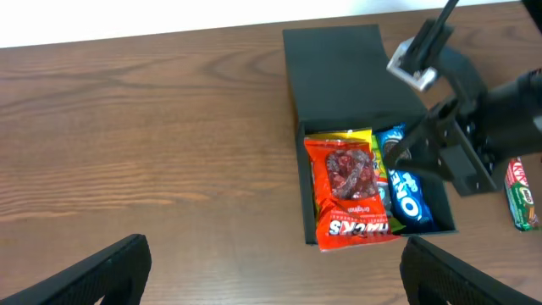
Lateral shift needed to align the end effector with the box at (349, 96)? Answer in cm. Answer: right by 12.4 cm
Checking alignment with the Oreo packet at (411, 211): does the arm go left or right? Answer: right
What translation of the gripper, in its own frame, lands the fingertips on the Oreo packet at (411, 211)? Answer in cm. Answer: right by 21.0 cm / down by 19.1 cm / forward by 26.4 cm
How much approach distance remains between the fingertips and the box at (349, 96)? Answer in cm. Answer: 37.4 cm
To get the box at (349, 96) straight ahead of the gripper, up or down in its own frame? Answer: down
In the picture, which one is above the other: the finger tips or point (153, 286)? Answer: the finger tips
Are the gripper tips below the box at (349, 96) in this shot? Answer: yes
